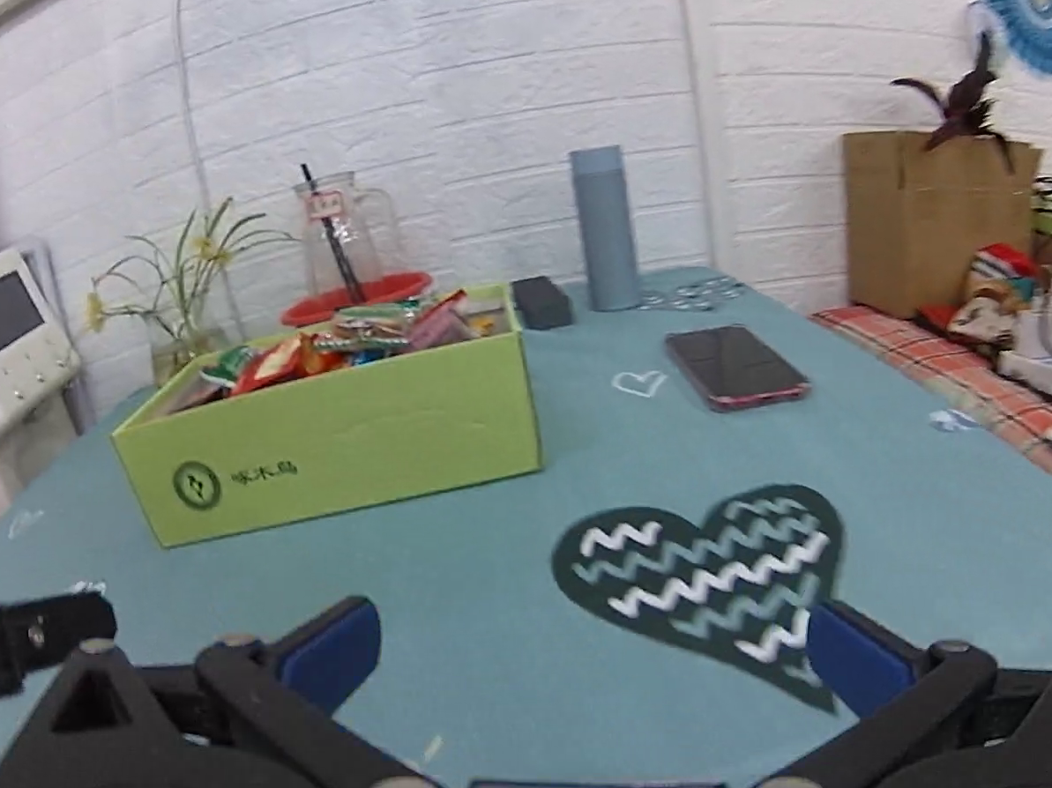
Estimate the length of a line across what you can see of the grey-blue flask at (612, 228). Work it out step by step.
Physical size: about 6.0 cm
Endpoints: (579, 233), (633, 225)
Size in pixels = sqrt((633 - 579)^2 + (233 - 225)^2) = 55 px
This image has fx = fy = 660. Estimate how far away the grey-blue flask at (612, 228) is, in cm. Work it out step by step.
Distance = focal length * physical size / size in pixels = 660 * 6.0 / 55 = 72.0 cm
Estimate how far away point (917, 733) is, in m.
0.065
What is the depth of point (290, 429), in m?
0.366
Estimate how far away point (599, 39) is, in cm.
73.6
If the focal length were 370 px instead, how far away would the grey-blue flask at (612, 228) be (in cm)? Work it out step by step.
Distance = focal length * physical size / size in pixels = 370 * 6.0 / 55 = 40.4 cm
